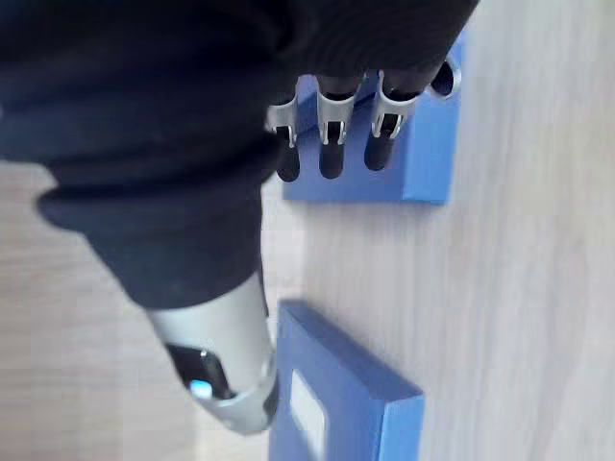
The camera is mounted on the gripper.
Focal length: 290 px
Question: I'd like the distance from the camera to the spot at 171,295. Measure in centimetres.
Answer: Around 7.4 cm.

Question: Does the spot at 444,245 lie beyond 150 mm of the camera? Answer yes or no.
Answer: Yes

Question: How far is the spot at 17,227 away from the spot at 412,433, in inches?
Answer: roughly 17.3 in

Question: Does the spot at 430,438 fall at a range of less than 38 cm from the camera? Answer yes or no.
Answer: Yes

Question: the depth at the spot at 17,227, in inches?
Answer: Close to 12.5 in.

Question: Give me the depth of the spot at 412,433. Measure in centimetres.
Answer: 22.4 cm or so.

